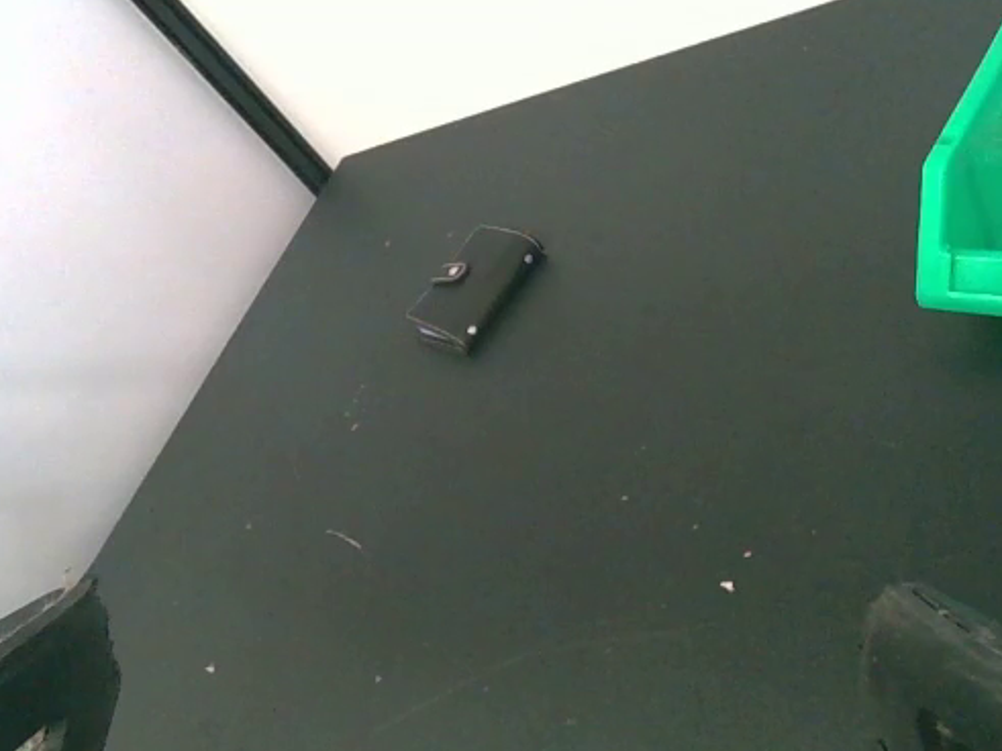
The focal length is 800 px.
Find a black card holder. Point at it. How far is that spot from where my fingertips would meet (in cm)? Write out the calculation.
Where the fingertips would meet: at (488, 629), depth ≈ 9.6 cm
Black card holder: at (470, 288), depth ≈ 62.7 cm
Forward = object depth - fingertip depth = 62.7 - 9.6 = 53.1 cm
Right of the fingertips ≈ 0.1 cm
Down from the fingertips ≈ -8.2 cm
Straight-line distance = √(forward² + right² + down²) = √(53.1² + 0.1² + (-8.2)²) = 53.7 cm
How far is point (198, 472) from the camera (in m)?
0.727
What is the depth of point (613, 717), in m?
0.370
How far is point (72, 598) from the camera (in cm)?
8.7
